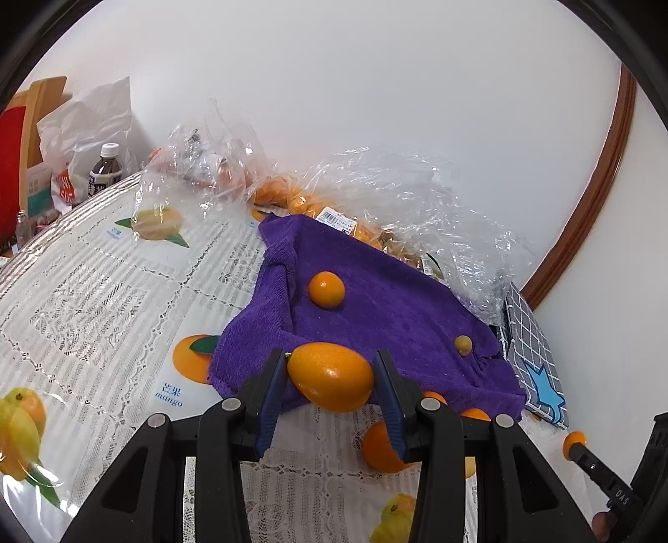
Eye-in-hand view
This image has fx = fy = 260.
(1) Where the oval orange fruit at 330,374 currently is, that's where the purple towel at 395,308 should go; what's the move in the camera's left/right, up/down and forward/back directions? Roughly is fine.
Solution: 8 centimeters to the left, 1 centimeter down, 22 centimeters back
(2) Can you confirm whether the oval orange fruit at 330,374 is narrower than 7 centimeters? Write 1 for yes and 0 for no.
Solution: 1
